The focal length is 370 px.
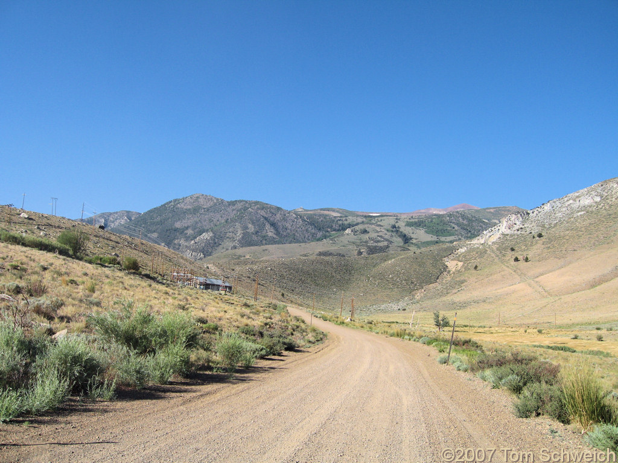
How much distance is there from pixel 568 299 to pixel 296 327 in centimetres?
5055

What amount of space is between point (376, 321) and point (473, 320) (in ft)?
55.8

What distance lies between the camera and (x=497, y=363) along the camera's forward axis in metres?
13.1

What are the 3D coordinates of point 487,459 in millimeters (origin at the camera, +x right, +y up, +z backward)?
(2707, -3455, -5590)

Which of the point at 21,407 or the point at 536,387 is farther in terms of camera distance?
the point at 536,387

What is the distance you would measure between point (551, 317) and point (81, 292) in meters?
58.3

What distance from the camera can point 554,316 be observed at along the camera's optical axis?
51.6m

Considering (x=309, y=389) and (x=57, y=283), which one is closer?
(x=309, y=389)

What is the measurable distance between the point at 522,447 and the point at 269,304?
46.2 meters

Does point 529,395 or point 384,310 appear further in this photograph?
point 384,310

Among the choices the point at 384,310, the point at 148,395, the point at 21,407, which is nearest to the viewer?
the point at 21,407

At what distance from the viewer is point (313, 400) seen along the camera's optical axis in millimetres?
8367

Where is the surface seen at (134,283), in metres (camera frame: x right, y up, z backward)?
(-14.30, -4.24, -30.36)

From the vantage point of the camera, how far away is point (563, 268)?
70.8 m

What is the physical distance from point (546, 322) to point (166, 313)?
53476 mm

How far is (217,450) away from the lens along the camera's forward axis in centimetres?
512

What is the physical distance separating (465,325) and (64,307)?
53.1m

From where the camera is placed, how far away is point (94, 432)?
17.7ft

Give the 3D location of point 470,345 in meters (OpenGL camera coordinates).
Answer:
(10.54, -7.43, -24.12)

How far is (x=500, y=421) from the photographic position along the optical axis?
769 cm

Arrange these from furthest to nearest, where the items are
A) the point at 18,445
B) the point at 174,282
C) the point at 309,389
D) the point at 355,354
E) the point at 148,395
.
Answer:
the point at 174,282 > the point at 355,354 > the point at 309,389 > the point at 148,395 > the point at 18,445

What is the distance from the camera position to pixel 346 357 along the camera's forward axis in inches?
659

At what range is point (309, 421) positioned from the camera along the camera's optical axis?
6.77m
